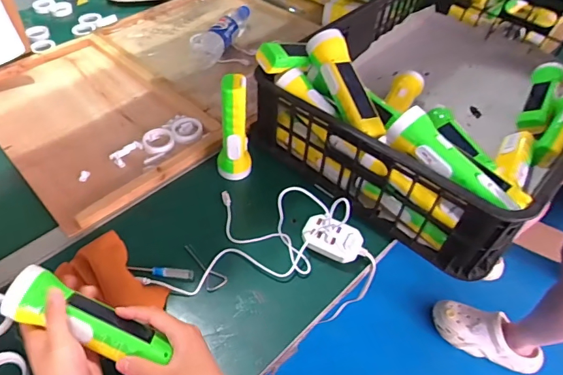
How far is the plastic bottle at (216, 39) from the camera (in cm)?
93.1
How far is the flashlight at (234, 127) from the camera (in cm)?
61.9
